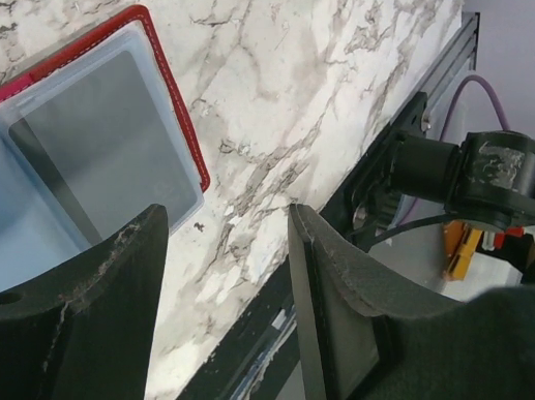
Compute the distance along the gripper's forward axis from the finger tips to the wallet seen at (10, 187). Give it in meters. 0.008
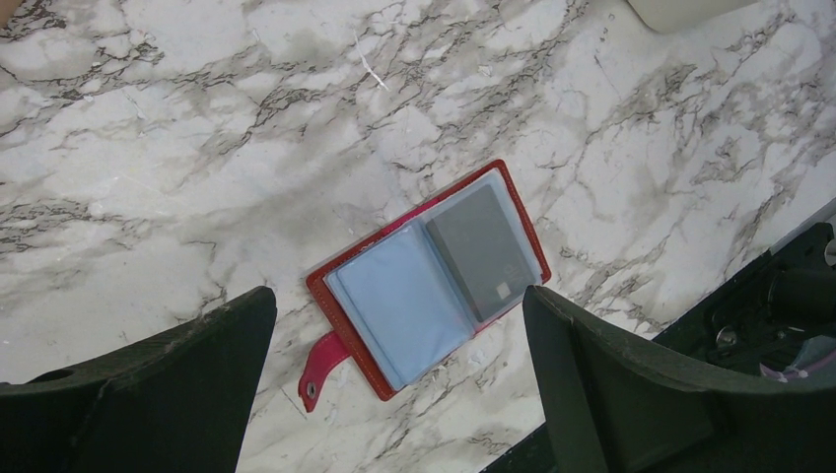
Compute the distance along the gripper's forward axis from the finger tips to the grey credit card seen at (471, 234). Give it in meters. 0.109
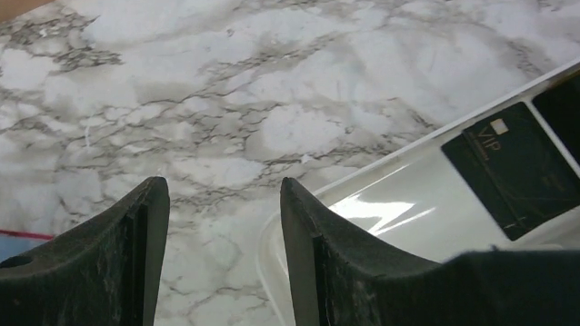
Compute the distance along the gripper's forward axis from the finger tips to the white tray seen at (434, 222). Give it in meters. 0.061
